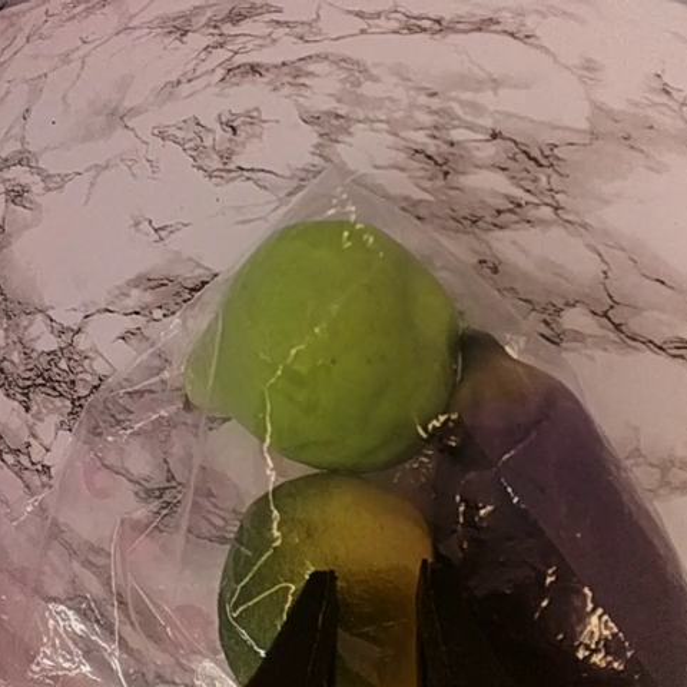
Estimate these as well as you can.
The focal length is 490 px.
Query: From the camera's view, does putting your hand on the right side of the dark purple eggplant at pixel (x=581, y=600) and pushing move the dark purple eggplant toward the round green fruit at pixel (x=327, y=351)?
1: yes
2: no
Result: 1
Query: Scanning the picture left to right like English text, which would you reach first, the dark purple eggplant or the round green fruit at pixel (x=327, y=351)?
1: the dark purple eggplant
2: the round green fruit
Result: 2
